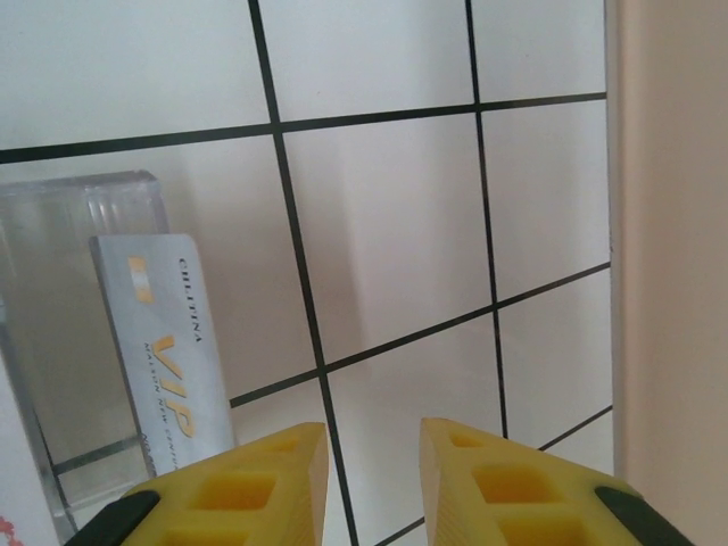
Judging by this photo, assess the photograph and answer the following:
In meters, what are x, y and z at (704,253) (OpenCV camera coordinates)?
(0.201, -0.015, 0.261)

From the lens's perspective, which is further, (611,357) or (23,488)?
(611,357)

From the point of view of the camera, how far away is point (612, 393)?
30.0cm

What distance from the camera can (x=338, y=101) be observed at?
178mm

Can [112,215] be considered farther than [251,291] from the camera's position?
No

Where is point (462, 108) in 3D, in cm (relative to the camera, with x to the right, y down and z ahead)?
(4.6, -7.9, 20.8)

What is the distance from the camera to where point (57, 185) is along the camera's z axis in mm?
137

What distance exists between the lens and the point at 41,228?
0.135 metres

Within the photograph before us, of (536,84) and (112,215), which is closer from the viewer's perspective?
(112,215)

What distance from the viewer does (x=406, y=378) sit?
214mm

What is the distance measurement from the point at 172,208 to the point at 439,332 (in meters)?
0.132

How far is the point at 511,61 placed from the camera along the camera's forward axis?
219 millimetres

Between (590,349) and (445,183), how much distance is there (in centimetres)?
15.6

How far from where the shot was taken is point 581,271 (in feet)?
0.875

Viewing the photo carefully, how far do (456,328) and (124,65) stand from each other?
0.175 m

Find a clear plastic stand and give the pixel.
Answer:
[80,205]

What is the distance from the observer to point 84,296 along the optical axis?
0.468 ft

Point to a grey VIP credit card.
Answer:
[159,353]

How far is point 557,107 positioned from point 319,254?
157mm
